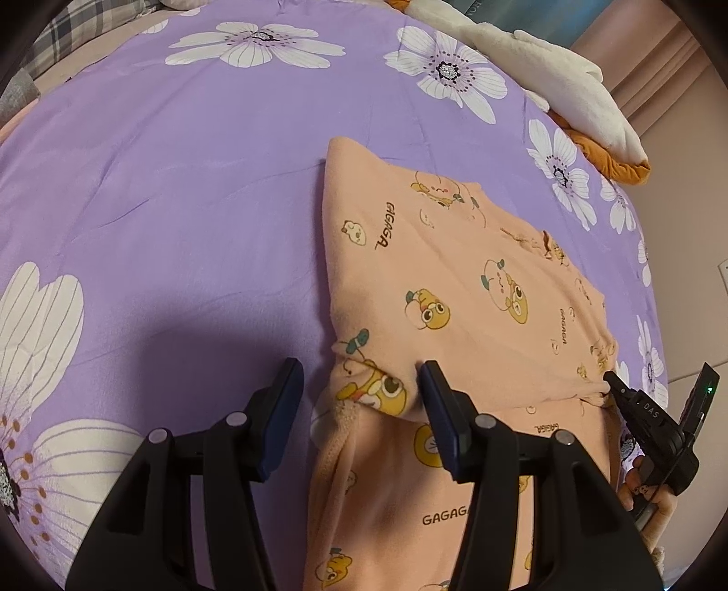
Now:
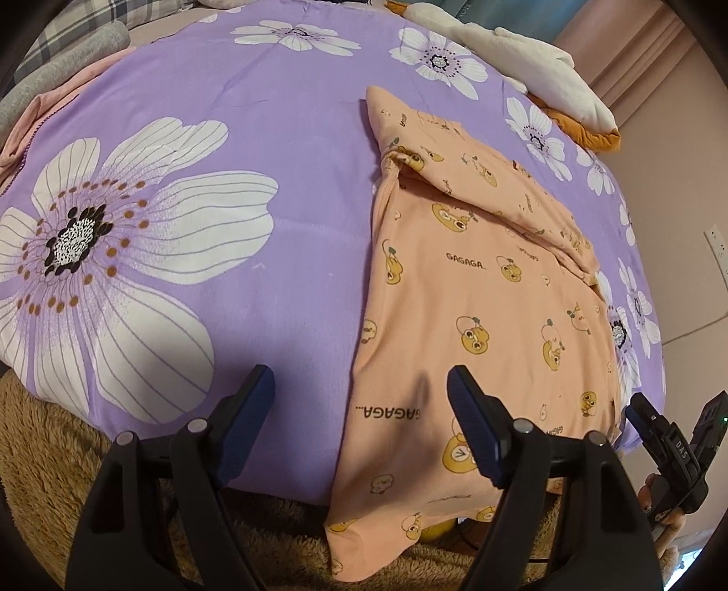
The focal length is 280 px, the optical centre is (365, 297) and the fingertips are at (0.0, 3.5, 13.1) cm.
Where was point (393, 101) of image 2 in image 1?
[372, 169]
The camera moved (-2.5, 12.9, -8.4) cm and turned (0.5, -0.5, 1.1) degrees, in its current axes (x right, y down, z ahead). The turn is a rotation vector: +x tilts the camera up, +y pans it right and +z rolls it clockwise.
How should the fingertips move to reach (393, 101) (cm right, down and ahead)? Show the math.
In image 1: (372, 169)
Lens distortion: too large to triangulate
Depth ≈ 23.1 cm
Right of the camera ≈ 2.8 cm
Down from the camera ≈ -19.7 cm
Offset = (right, down, depth) - fingertips = (2.8, -19.7, 23.1) - (0.0, 3.5, 13.1) = (2.8, -23.2, 10.0) cm
Between the fingers? no
